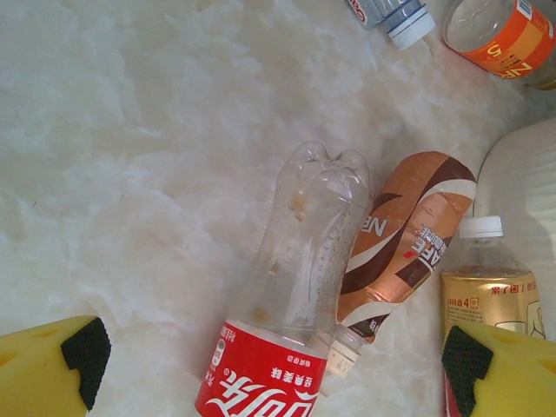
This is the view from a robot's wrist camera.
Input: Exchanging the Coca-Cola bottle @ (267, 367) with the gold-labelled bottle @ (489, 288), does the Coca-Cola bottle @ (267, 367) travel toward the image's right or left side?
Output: right
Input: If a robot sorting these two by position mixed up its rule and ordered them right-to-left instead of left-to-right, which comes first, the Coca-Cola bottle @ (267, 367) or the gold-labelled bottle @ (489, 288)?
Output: the gold-labelled bottle
